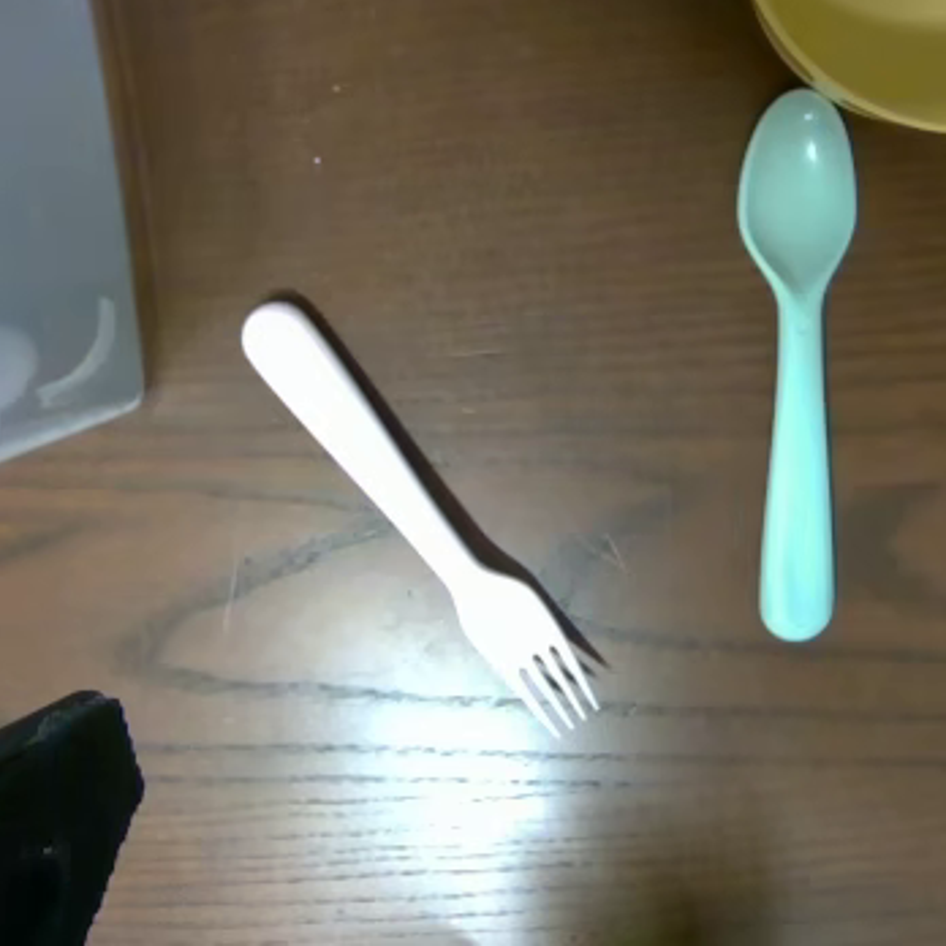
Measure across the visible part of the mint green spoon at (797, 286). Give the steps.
Actual span ≈ 16.1 cm
Edges: (797, 91), (797, 640)
Span in pixels = 640 - 91 = 549 px
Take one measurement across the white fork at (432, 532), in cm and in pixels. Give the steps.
Actual span ≈ 16.5 cm
Edges: (251, 313), (586, 717)
Span in pixels = sqrt((586 - 251)^2 + (717 - 313)^2) = 525 px
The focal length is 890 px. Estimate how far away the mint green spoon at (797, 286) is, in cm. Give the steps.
Distance = focal length * actual span / span in pixels = 890 * 16.1 / 549 = 26.1 cm
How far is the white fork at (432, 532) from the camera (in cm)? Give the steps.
Distance = focal length * actual span / span in pixels = 890 * 16.5 / 525 = 28.0 cm
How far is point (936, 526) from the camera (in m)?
0.270
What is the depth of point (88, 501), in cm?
28.3
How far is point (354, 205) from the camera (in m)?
0.264
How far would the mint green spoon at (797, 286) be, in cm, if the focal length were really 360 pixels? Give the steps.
Distance = focal length * actual span / span in pixels = 360 * 16.1 / 549 = 10.6 cm
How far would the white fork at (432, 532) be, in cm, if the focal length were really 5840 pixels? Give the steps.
Distance = focal length * actual span / span in pixels = 5840 * 16.5 / 525 = 183.5 cm
